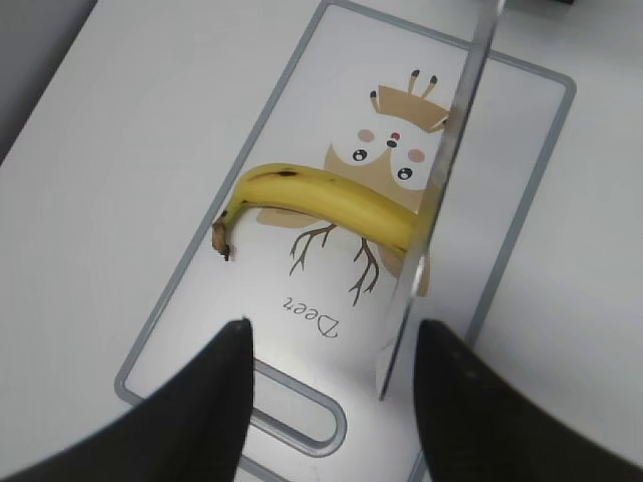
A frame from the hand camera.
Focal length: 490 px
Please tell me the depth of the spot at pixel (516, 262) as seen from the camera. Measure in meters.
approx. 0.363 meters

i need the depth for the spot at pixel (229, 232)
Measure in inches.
approx. 15.2 inches

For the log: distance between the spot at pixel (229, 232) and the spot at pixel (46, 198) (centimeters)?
approx. 15.9 centimeters

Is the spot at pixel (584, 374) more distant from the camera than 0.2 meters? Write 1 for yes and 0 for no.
1

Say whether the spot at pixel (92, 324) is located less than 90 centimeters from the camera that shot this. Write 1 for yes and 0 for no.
1

